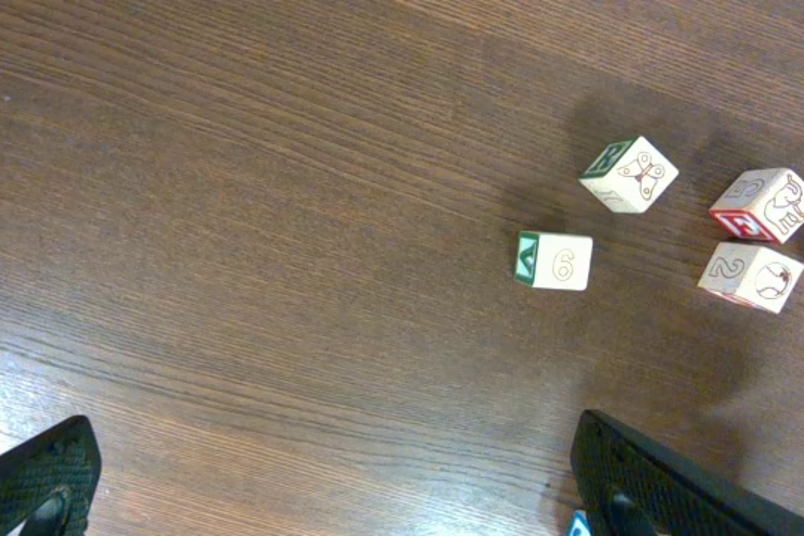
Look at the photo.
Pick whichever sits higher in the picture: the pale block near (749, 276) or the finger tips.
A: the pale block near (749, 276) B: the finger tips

A

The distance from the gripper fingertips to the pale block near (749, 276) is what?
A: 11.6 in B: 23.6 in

A

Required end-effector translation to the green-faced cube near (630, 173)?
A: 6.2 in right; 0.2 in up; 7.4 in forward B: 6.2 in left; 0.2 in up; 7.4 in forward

A

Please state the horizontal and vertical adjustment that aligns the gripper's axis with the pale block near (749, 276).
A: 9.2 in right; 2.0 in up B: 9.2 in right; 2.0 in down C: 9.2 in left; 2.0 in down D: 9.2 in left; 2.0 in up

B

